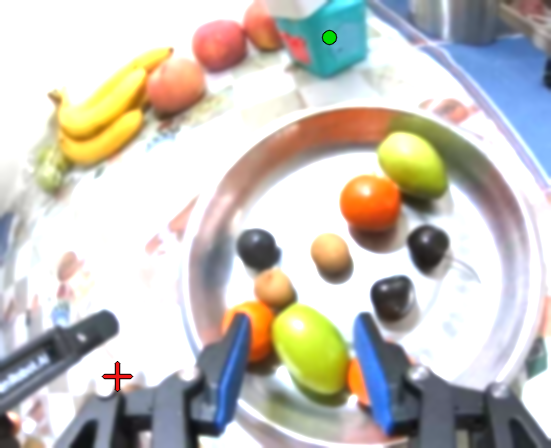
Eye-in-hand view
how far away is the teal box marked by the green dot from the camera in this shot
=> Approx. 0.224 meters
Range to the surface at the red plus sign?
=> Approx. 0.201 meters
